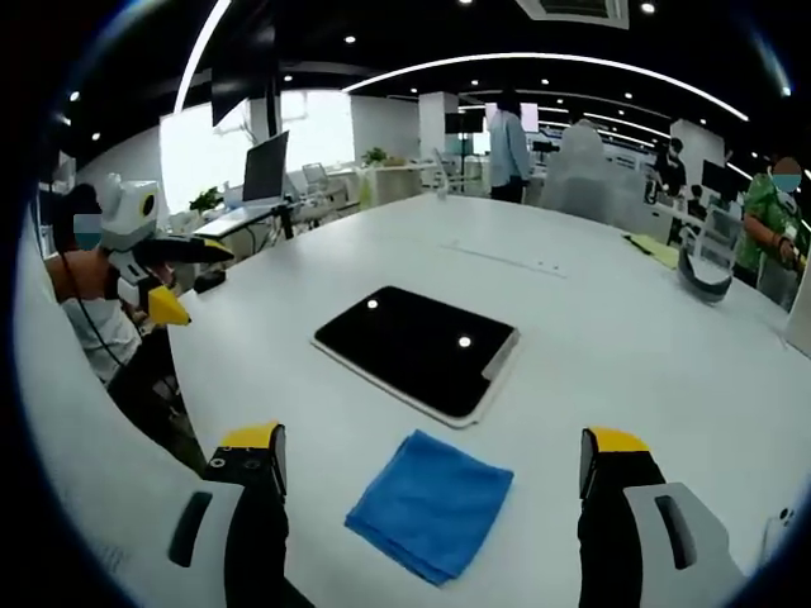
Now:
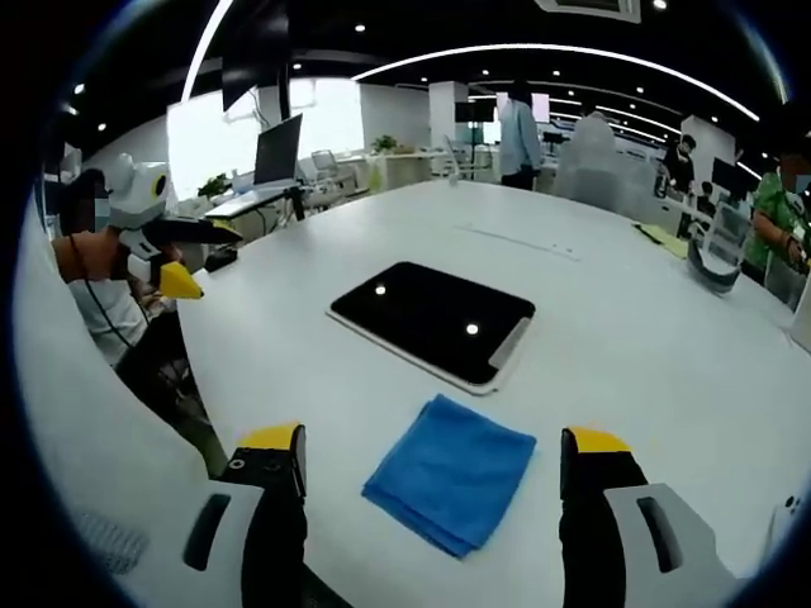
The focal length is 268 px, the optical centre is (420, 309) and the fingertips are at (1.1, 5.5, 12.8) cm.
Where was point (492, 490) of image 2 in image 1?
[469, 523]
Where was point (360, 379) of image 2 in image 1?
[342, 411]
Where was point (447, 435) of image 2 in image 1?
[426, 470]
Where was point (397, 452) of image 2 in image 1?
[376, 487]
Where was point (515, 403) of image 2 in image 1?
[495, 434]
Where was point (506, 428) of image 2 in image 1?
[483, 464]
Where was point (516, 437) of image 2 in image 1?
[493, 472]
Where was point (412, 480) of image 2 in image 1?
[391, 514]
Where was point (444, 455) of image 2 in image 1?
[422, 490]
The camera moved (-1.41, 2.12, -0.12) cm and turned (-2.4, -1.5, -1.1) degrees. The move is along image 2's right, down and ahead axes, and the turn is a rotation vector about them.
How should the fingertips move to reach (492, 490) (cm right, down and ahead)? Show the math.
Match in image 1: (469, 523)
Lens distortion: too large to triangulate
Depth: about 14.7 cm
Right of the camera: about 4.9 cm
Down from the camera: about 12.4 cm
From the fingertips = (right, down, depth) - fingertips = (4.9, 12.4, 14.7) - (1.1, 5.5, 12.8) = (3.8, 6.9, 1.9) cm
Between the fingers? no
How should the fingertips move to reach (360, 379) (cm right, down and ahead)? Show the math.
Match in image 1: (342, 411)
Lens distortion: too large to triangulate
Depth: about 25.4 cm
Right of the camera: about -5.9 cm
Down from the camera: about 7.0 cm
From the fingertips = (right, down, depth) - fingertips = (-5.9, 7.0, 25.4) - (1.1, 5.5, 12.8) = (-7.0, 1.5, 12.6) cm
Between the fingers? no
